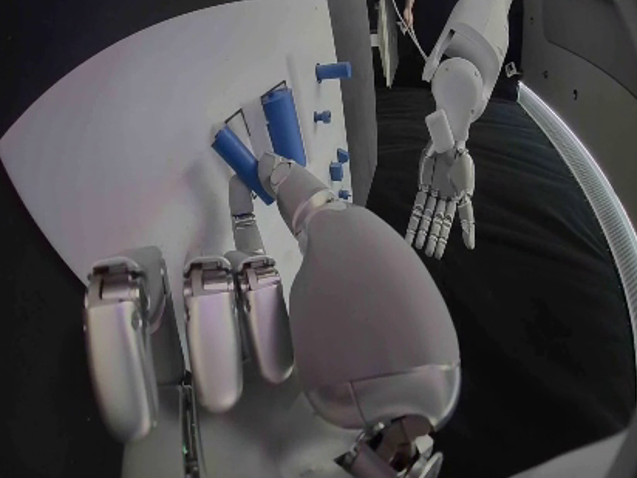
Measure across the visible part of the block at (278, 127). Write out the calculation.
Real size ≈ 2.7 cm
Edges: (267, 130), (299, 122)
Apparent size = √((299 − 267)² + (130 − 122)²) = 33 px
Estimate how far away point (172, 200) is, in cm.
11.4
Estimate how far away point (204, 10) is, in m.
0.11
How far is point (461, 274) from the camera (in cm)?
70.7
